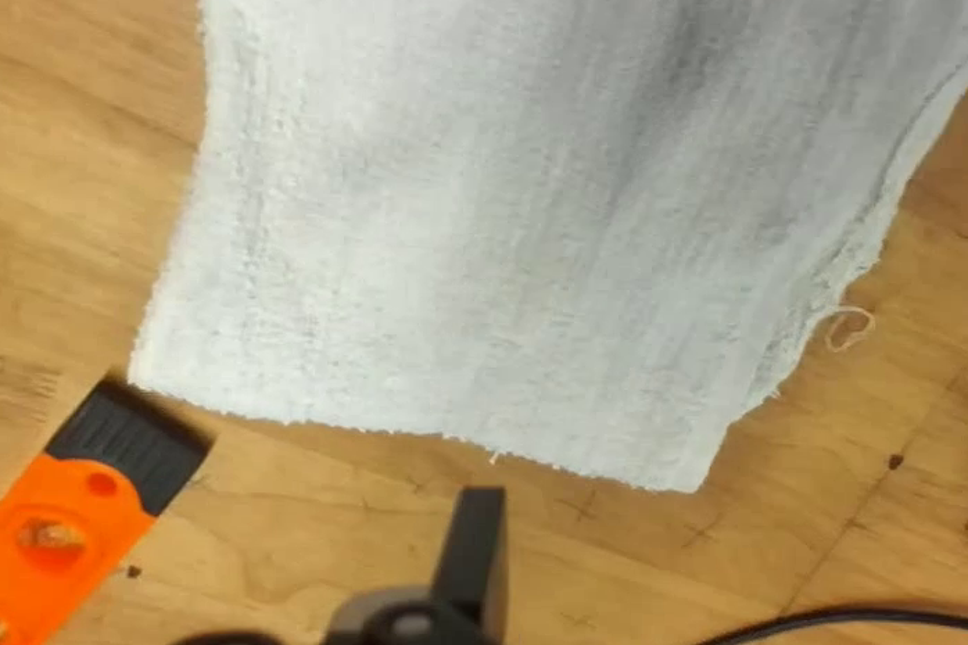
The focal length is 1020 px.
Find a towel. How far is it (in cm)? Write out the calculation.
Location: (588, 89)
Endpoints: (208, 83), (899, 193)
Size in the image = sqrt((899 - 208)^2 + (193 - 83)^2) = 700 px
Physical size: about 19.5 cm
Distance from the camera = focal length * physical size / size in the image = 1020 * 19.5 / 700 = 28.4 cm
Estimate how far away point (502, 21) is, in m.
0.267
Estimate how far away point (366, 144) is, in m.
0.281
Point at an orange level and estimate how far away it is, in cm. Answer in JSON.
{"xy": [119, 459], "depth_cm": 31.4}
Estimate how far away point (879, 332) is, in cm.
32.2
